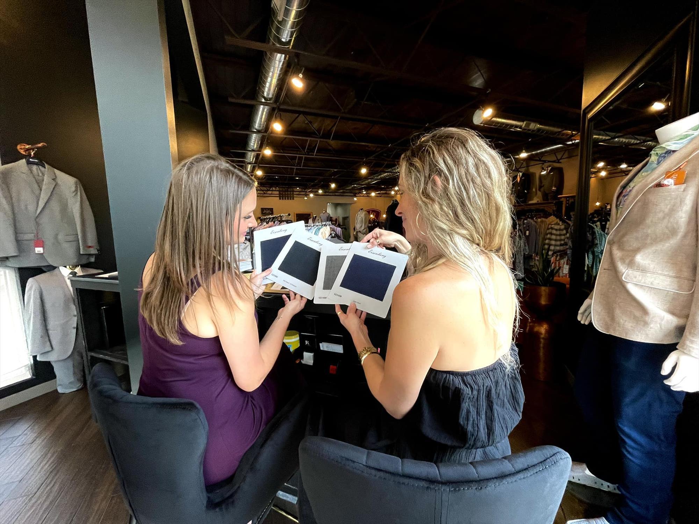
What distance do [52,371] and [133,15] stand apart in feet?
9.54

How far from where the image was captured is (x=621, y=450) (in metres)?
1.27

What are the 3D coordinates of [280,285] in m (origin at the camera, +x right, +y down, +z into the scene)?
(-0.28, 0.09, 1.15)

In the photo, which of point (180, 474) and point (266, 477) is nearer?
point (180, 474)

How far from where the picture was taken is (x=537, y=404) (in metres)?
2.25

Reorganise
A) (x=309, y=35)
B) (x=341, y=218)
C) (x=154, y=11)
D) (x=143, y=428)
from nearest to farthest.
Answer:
(x=143, y=428)
(x=154, y=11)
(x=309, y=35)
(x=341, y=218)

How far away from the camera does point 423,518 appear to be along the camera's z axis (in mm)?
455

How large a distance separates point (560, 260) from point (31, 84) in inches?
270

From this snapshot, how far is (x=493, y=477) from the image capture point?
464 millimetres

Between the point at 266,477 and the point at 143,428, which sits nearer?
the point at 143,428

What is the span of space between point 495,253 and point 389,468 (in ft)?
2.18

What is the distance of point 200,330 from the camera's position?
839 millimetres

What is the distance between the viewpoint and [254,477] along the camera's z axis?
34.1 inches

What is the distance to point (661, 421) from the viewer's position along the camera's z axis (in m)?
1.18

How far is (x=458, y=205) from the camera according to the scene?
781mm

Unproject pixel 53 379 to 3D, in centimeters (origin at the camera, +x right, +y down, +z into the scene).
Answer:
(-263, 105, 254)

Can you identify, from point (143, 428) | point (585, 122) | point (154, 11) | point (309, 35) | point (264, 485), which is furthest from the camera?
point (309, 35)

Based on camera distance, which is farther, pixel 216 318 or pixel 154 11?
pixel 154 11

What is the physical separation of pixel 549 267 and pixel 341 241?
2175 millimetres

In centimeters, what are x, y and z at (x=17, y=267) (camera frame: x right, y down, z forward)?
(-265, 4, 229)

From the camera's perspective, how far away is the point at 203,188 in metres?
0.88

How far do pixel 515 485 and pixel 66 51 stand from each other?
13.2ft

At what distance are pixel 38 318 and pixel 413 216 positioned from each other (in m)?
3.11
